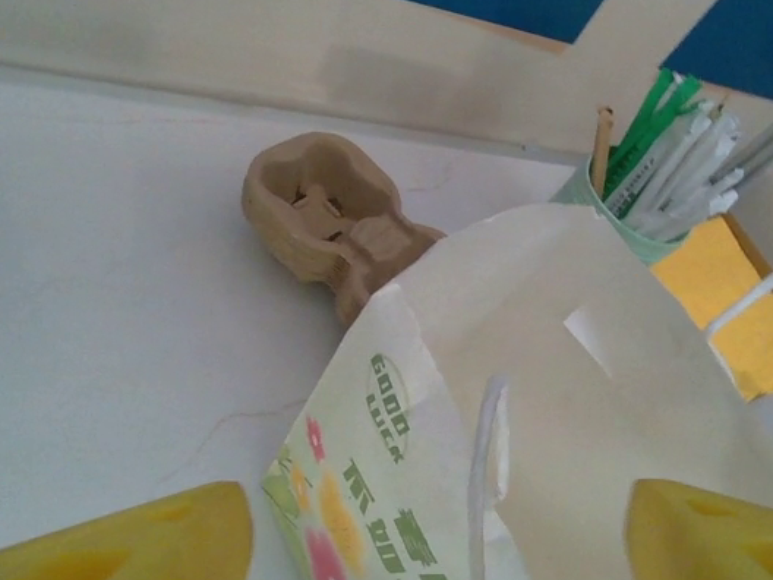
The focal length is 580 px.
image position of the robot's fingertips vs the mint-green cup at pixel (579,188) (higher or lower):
Lower.
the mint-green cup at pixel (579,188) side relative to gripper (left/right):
Right.
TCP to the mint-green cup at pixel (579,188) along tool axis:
374 mm.
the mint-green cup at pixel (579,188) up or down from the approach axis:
Down.
